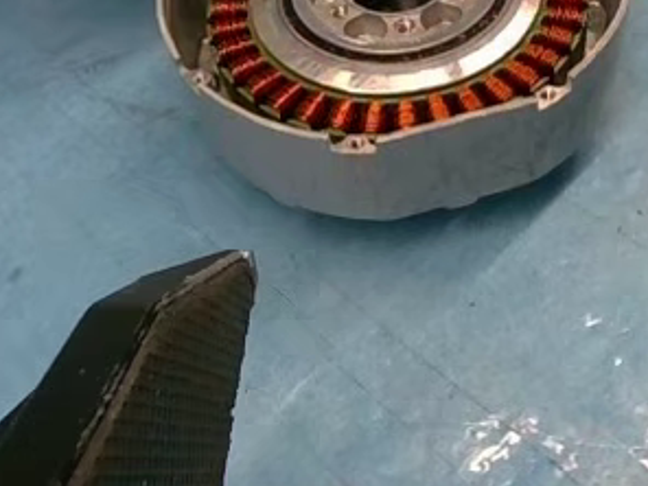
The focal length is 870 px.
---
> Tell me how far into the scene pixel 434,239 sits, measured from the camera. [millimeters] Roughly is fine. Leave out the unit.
173
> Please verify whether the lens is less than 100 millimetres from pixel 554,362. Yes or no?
no
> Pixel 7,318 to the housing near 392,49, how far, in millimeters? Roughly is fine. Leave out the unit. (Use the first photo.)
88
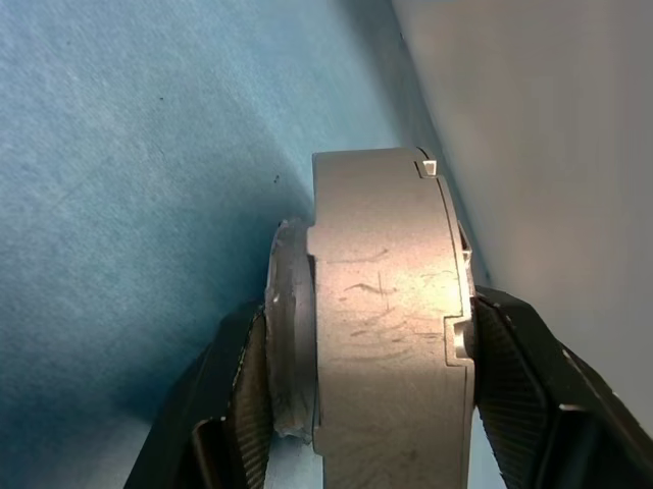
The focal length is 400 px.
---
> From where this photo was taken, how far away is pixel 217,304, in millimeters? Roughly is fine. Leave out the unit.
107
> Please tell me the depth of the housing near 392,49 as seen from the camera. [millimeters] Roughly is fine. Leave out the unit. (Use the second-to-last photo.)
163
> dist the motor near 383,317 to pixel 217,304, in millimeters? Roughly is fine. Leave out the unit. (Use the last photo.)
50
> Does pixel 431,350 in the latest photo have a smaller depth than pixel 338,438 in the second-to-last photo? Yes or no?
yes
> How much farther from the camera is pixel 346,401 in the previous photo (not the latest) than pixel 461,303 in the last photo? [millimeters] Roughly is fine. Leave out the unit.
81
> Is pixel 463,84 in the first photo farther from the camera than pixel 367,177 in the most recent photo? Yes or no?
yes
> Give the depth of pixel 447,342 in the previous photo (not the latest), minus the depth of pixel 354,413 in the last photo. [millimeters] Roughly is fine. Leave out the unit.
86
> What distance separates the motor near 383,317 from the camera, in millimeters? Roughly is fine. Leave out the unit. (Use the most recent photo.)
75
